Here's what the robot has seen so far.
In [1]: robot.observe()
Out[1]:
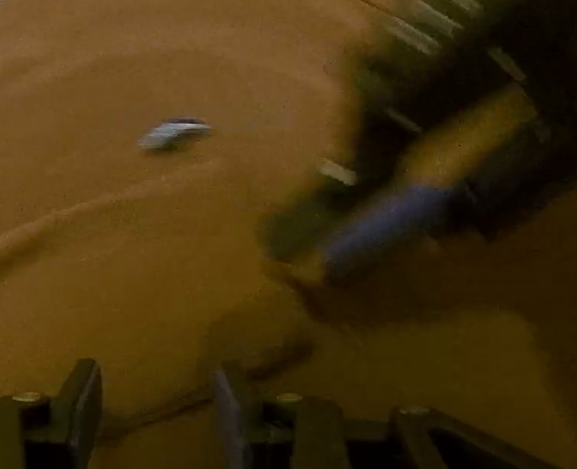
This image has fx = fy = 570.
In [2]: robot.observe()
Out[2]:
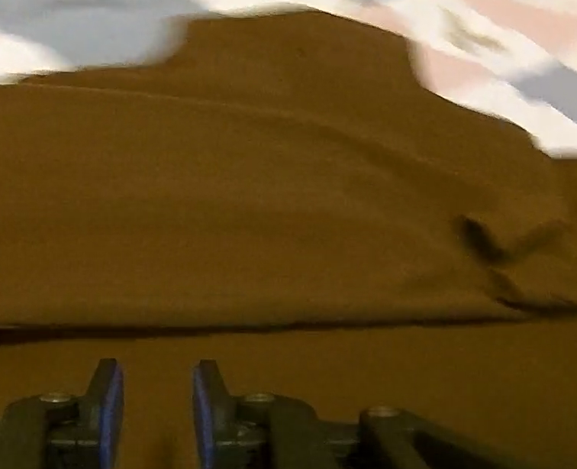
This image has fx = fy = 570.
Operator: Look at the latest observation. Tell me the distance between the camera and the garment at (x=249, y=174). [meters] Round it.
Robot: Around 0.30 m.
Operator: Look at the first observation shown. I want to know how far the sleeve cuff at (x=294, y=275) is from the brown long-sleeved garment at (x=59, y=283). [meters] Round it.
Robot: Estimated: 0.09 m.
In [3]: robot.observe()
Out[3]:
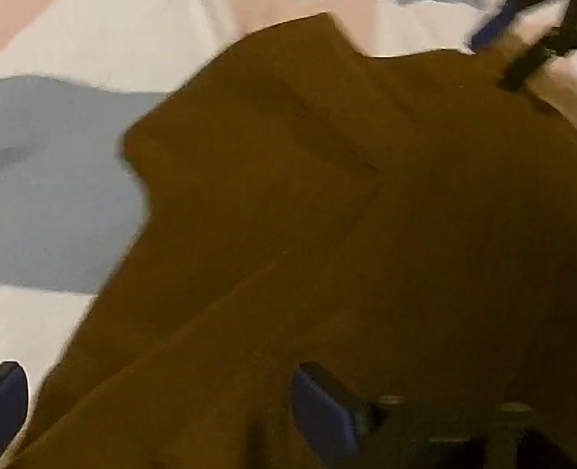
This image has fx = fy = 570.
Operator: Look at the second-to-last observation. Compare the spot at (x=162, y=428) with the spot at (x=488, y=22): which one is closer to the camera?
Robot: The closer one is the spot at (x=162, y=428).
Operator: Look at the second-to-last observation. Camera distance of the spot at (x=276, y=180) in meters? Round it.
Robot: I'd say 0.30 m.
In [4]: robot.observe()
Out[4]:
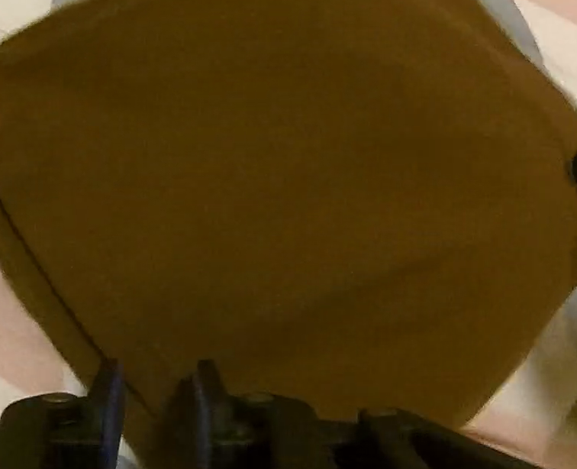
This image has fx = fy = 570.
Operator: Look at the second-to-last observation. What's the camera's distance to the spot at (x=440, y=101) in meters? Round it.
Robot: That's 0.34 m.
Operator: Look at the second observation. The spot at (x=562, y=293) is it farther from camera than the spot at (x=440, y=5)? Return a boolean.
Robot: False
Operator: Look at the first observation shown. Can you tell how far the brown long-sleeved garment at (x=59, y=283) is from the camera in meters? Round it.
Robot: 0.21 m, roughly.
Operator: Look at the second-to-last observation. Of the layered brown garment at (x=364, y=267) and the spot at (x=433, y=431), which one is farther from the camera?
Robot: The layered brown garment at (x=364, y=267).
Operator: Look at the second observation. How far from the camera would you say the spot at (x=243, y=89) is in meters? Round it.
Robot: About 0.33 m from the camera.
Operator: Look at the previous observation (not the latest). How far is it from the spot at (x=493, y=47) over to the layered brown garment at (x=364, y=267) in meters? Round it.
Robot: That's roughly 0.28 m.
